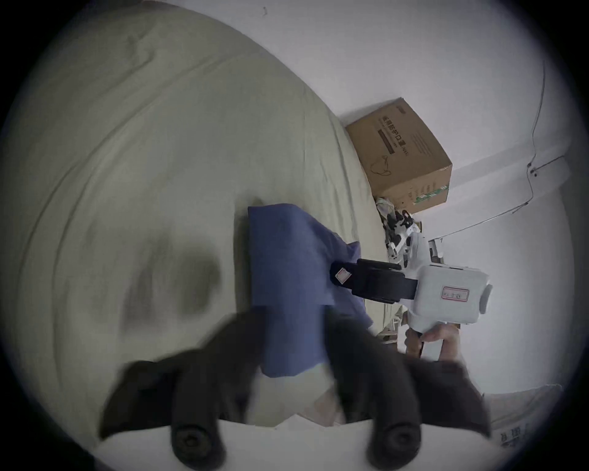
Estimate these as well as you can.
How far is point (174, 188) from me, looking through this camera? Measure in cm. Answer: Close to 12.8 centimeters.
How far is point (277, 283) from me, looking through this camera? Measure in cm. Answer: Close to 15.9 centimeters.
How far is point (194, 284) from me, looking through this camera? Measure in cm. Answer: Close to 12.3 centimeters.
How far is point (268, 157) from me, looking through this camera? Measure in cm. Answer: Close to 24.8 centimeters.
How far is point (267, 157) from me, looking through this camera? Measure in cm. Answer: Close to 24.3 centimeters.
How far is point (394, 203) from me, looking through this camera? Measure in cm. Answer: Close to 94.8 centimeters.
